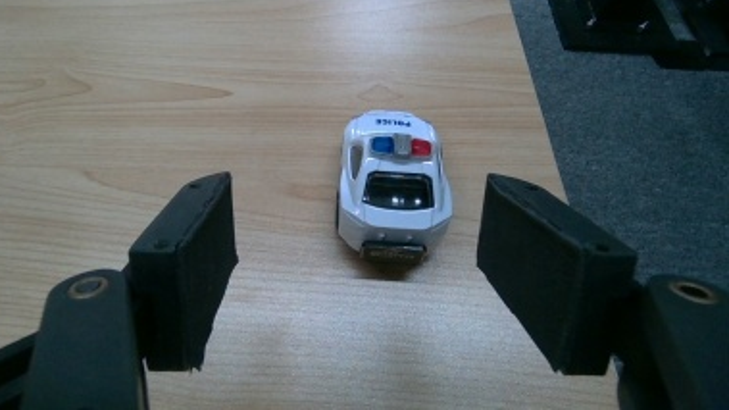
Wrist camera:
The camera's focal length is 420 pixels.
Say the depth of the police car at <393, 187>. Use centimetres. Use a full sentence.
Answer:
From the viewpoint of this photo, the police car at <393, 187> is 14.5 cm away.
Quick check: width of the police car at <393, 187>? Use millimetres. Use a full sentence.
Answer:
Width-wise, the police car at <393, 187> comes in at 40 mm.
